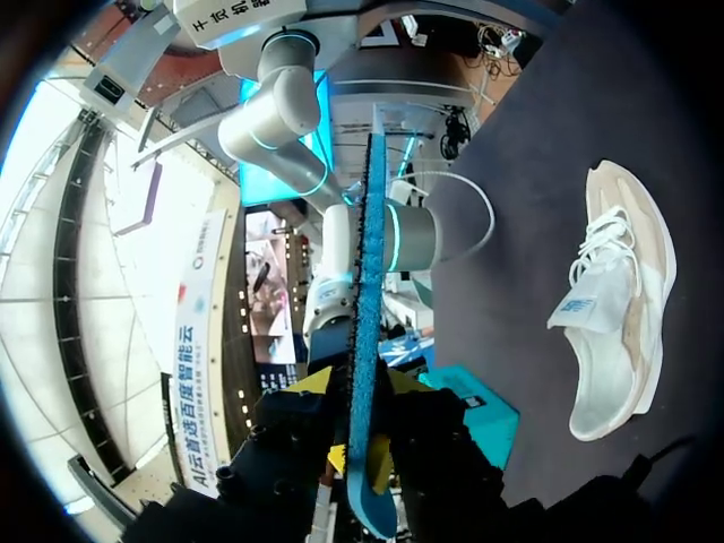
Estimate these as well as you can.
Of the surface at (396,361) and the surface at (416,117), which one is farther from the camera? the surface at (416,117)
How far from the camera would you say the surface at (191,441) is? 4.11 m
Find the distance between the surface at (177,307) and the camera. 4.74 m
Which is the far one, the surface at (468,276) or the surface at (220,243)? the surface at (220,243)
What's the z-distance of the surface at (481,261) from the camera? 0.56 m
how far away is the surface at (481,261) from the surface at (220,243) 5.92 m
